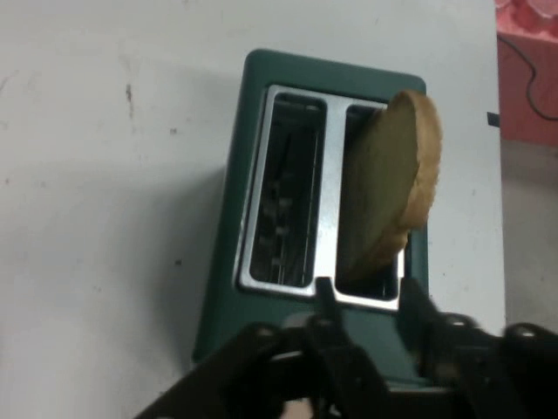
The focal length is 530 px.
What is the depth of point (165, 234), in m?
0.466
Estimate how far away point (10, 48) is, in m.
0.527
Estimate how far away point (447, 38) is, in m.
0.624
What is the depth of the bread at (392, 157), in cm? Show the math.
Physical span ≈ 10.4 cm
Edge pixels: (382, 268), (398, 92)
Span in pixels = sqrt((398 - 382)^2 + (268 - 92)^2) = 177 px
Depth = focal length * physical span / span in pixels = 530 * 10.4 / 177 = 31.1 cm
